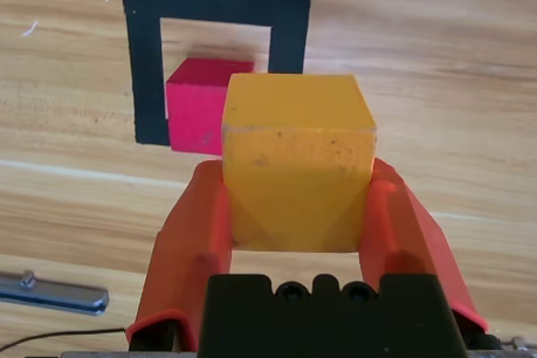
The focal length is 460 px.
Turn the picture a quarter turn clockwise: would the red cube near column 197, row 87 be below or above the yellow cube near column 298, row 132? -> above
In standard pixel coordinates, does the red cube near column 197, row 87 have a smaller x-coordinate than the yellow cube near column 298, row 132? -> yes
